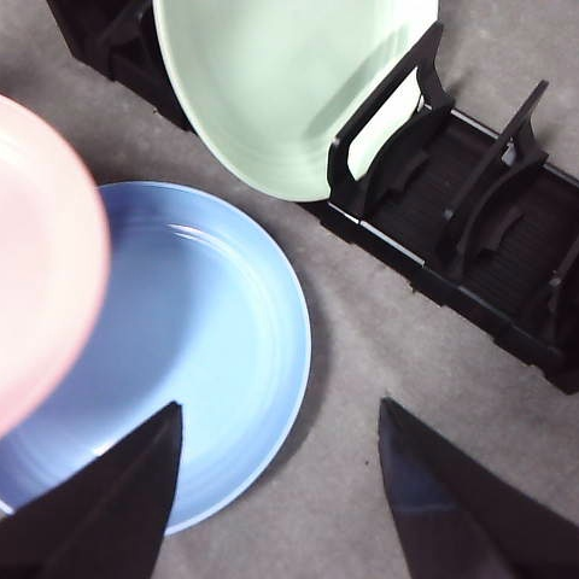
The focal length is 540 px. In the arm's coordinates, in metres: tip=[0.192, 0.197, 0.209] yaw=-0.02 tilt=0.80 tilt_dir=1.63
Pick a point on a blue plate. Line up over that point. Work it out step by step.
Blue plate: at (204, 328)
Spot straight below the gripper: (301, 487)
Offset right in the picture ≈ -0.056 m
Offset up in the picture ≈ 0.086 m
Picture right, in the arm's axes = (cos(yaw), sin(yaw)) = (cos(-0.02), sin(-0.02)) = (1.000, -0.020)
Picture up, in the arm's axes = (-sin(yaw), cos(yaw)) = (0.020, 1.000)
Move = offset right × picture right + offset up × picture up = -0.056 × (1.000, -0.020) + 0.086 × (0.020, 1.000) = (-0.054, 0.087) m
New position = tip + move = (0.192, 0.197) + (-0.054, 0.087) = (0.138, 0.284) m
Length of the move = √((-0.054)² + 0.087²) = 0.102 m
Lined up before moving (within 0.02 m)? 0.102 ≥ 0.02, so no
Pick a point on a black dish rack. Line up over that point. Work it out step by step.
Black dish rack: at (539, 256)
Spot straight below the gripper: (301, 487)
Offset right in the picture ≈ 0.146 m
Offset up in the picture ≈ 0.134 m
Picture right, in the arm's axes = (cos(yaw), sin(yaw)) = (cos(-0.02), sin(-0.02)) = (1.000, -0.020)
Picture up, in the arm's axes = (-sin(yaw), cos(yaw)) = (0.020, 1.000)
Move = offset right × picture right + offset up × picture up = 0.146 × (1.000, -0.020) + 0.134 × (0.020, 1.000) = (0.149, 0.131) m
New position = tip + move = (0.192, 0.197) + (0.149, 0.131) = (0.341, 0.328) m
Length of the move = √(0.149² + 0.131²) = 0.198 m
Lined up before moving (within 0.02 m)? 0.198 ≥ 0.02, so no
